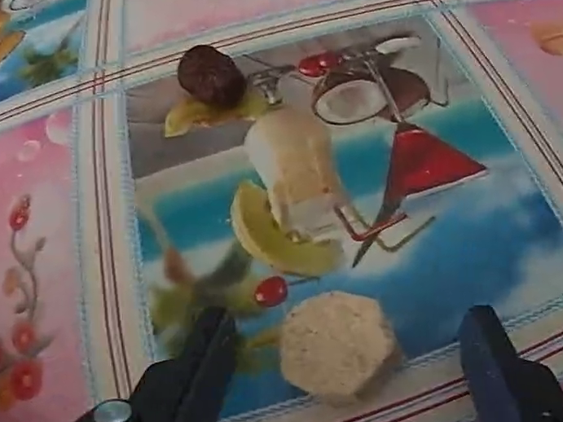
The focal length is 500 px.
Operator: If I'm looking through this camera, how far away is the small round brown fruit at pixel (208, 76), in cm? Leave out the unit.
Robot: 16.1
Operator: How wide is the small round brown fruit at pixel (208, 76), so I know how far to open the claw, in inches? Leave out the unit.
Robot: 0.7
